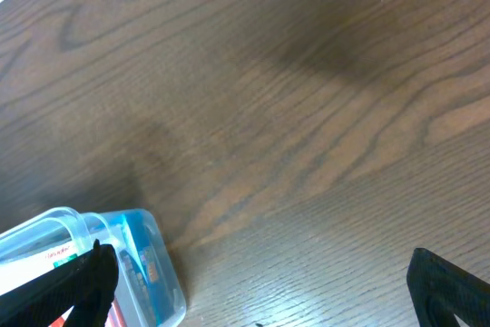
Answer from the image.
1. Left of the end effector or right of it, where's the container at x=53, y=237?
left
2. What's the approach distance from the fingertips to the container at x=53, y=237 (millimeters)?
104 millimeters
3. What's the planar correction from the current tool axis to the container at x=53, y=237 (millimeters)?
left by 158 millimeters, down by 72 millimeters
